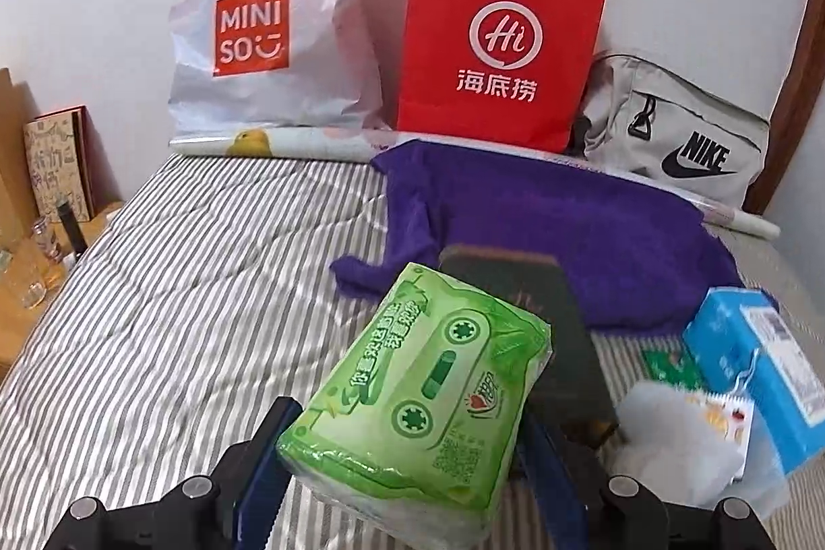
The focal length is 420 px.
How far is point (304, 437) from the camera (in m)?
0.093
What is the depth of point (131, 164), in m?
0.590
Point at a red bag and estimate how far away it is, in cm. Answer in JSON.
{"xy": [500, 21], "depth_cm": 38.1}
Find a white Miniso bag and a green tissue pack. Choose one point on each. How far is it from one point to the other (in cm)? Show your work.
White Miniso bag: pixel (271, 42), depth ≈ 33.8 cm
Green tissue pack: pixel (406, 437), depth ≈ 9.3 cm
Gap across the image ≈ 31.8 cm
Depth gap = 33.8 - 9.3 = 24.5 cm
Total distance = √(gap across the image² + depth gap²) = √(31.8² + 24.5²) = 40.1 cm
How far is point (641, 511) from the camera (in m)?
0.064
